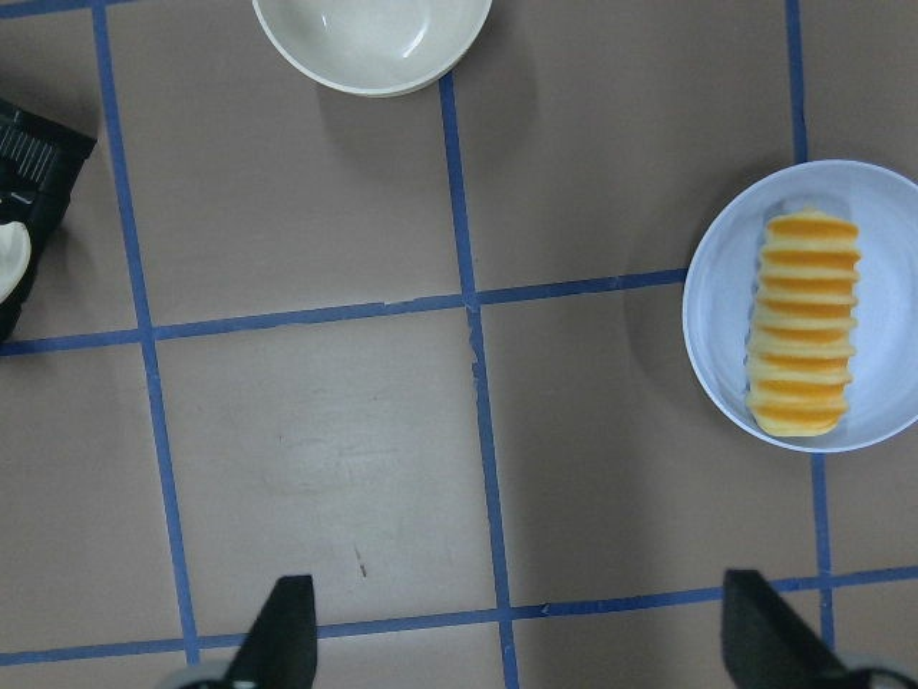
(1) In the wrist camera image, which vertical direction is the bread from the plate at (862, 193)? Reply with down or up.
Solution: down
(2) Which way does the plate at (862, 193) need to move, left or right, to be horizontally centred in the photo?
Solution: left
